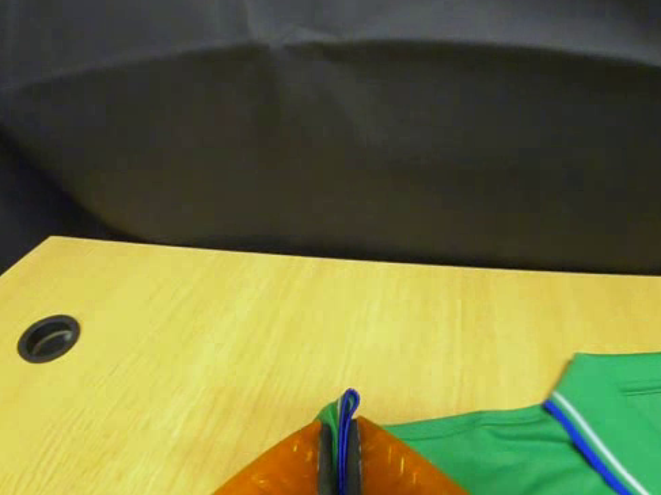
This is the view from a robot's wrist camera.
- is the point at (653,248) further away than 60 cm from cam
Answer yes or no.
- No.
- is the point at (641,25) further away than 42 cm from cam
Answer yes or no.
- No.
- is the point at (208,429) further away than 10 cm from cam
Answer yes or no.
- Yes.
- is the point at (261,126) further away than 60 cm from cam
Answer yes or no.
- No.
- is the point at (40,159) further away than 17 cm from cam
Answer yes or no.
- Yes.
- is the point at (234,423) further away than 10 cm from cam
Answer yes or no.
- Yes.
